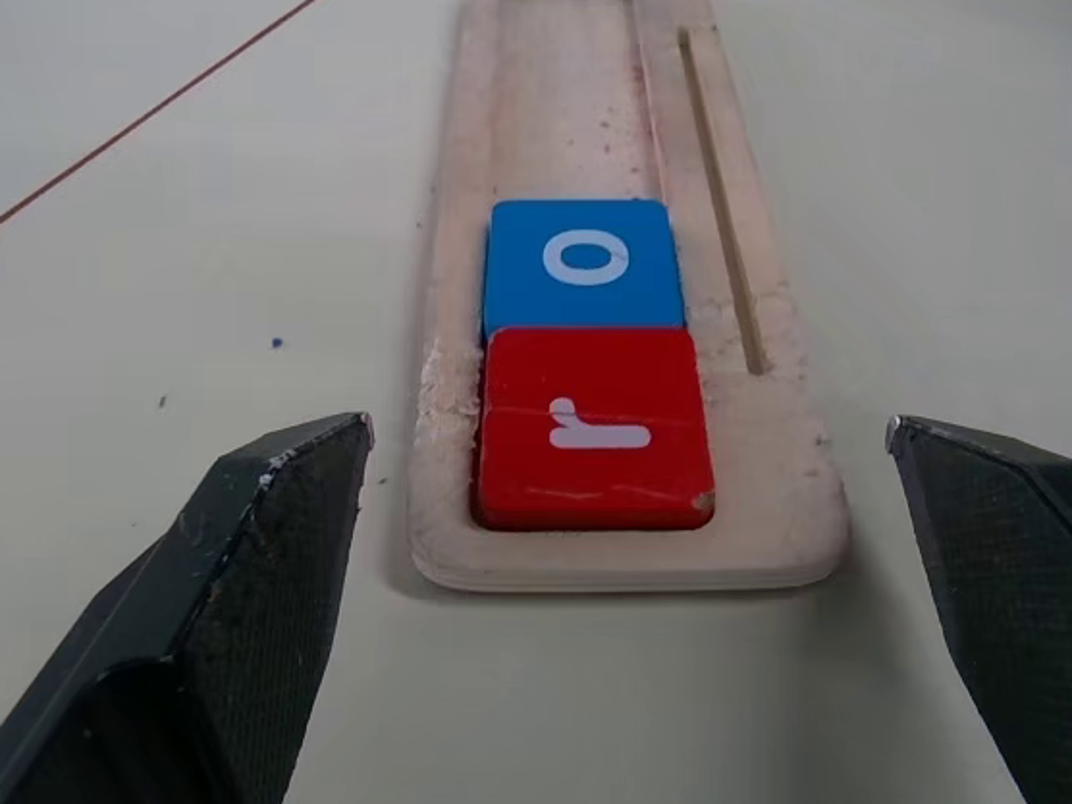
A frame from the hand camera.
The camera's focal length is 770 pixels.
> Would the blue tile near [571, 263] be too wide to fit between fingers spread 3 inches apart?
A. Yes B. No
B.
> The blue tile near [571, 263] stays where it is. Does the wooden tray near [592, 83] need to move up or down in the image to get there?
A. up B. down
B.
